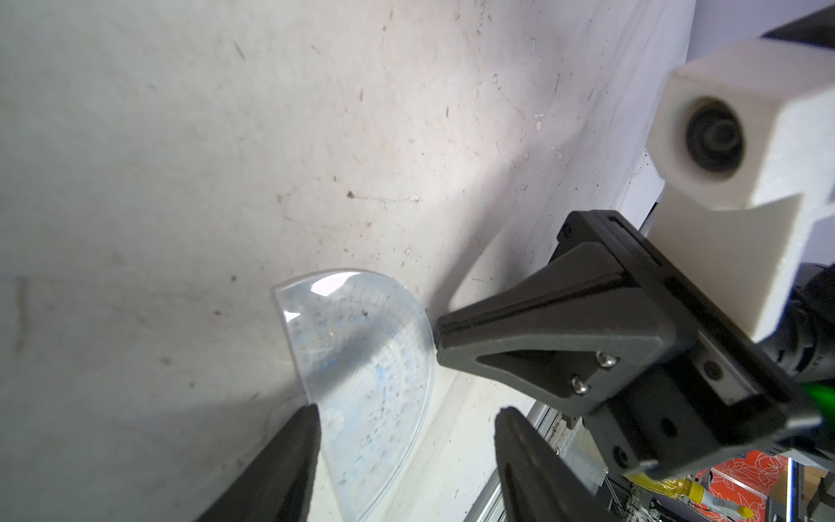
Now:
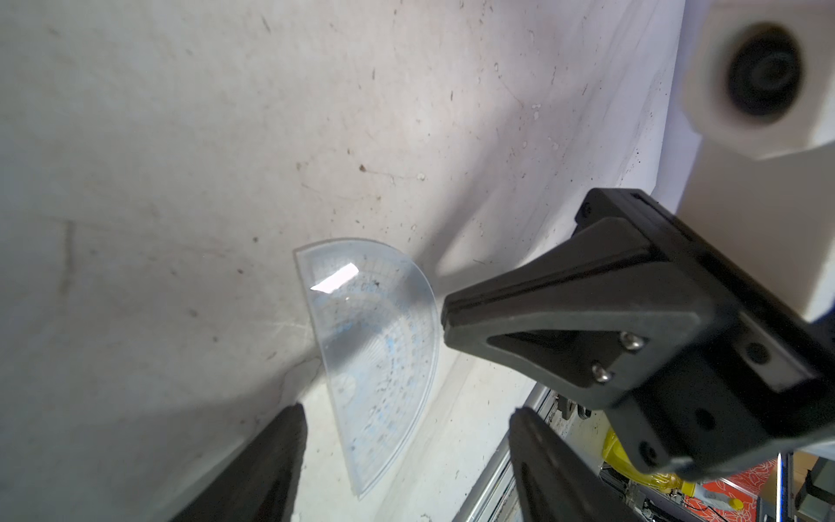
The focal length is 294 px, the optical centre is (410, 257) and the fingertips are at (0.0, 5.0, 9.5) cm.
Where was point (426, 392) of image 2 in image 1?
[422, 417]
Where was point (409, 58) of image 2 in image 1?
[399, 76]
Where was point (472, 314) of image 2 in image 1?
[462, 336]
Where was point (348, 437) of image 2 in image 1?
[337, 472]
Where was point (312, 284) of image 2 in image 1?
[294, 320]
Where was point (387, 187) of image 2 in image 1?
[378, 212]
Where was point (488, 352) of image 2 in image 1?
[478, 369]
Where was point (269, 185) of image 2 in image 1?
[247, 221]
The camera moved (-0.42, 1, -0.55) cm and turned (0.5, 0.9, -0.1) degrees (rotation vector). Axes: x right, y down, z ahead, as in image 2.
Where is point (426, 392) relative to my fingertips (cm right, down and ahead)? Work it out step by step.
Same point in image 1: (422, 417)
Lens distortion: small
Without the rotation = (422, 417) rotated by (-0.5, -0.9, 0.1) degrees = (417, 420)
Shift in y = 420 - 392 = 28 px
Pixels from centre = 420 - 257 = 163 px
Depth = (focal length × move down - pixels from centre × move ahead) / shift = (294 × 1 - 163 × (-0.55)) / 28 = (294 - (-89.65)) / 28 = 383.65 / 28 = 13.7 cm
Right of the camera ≈ 0.7 cm
Down from the camera ≈ 5.9 cm
Offset = (right, down, depth) - fingertips = (0.7, 5.9, 13.7) - (0.0, 5.0, 9.5) = (0.7, 0.9, 4.2) cm
Between the fingers? no
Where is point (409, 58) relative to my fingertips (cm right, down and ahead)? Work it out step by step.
Same point in image 1: (399, 76)
Lens distortion: small
Without the rotation = (399, 76) rotated by (-0.5, -0.9, 0.1) degrees = (395, 79)
Shift in y = 79 - 58 = 21 px
Pixels from centre = 79 - 257 = -178 px
Depth = (focal length × move down - pixels from centre × move ahead) / shift = (294 × 1 - (-178) × (-0.55)) / 21 = (294 - 97.9) / 21 = 196.1 / 21 = 9.3 cm
Right of the camera ≈ -0.1 cm
Down from the camera ≈ -5.9 cm
Offset = (right, down, depth) - fingertips = (-0.1, -5.9, 9.3) - (0.0, 5.0, 9.5) = (-0.1, -10.9, -0.2) cm
Between the fingers? no
